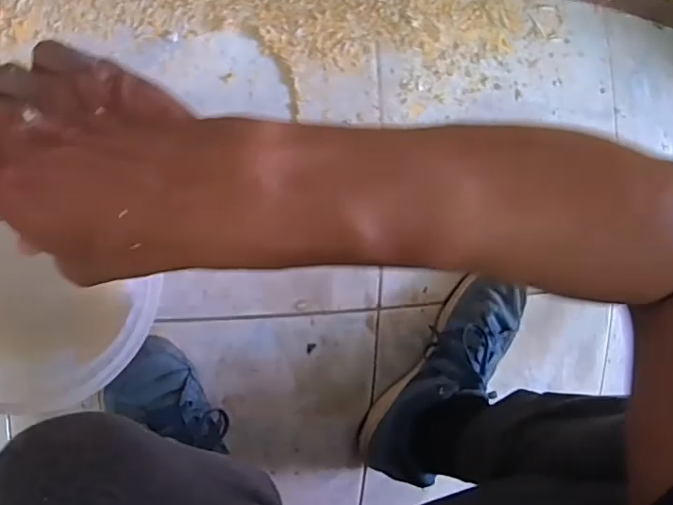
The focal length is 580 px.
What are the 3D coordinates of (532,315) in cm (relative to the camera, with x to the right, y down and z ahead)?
(26.2, 8.3, 73.2)

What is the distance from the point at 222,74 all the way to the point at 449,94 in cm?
26.3

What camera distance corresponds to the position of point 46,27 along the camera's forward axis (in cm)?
47.6

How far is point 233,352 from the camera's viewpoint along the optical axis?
0.583 metres

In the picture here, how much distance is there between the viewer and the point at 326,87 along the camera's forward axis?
0.587m

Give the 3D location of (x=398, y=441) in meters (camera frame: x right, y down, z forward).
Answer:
(0.073, 0.194, 0.586)

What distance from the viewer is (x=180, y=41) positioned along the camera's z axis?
1.728ft

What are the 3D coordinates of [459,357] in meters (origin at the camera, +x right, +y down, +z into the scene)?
(0.133, 0.108, 0.597)

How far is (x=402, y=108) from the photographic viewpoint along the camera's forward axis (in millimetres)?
622

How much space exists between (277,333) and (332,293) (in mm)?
71

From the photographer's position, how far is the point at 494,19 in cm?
65.7

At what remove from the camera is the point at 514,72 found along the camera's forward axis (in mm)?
675

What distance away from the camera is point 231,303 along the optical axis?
0.574 meters

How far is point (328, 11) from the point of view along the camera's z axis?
57.7cm
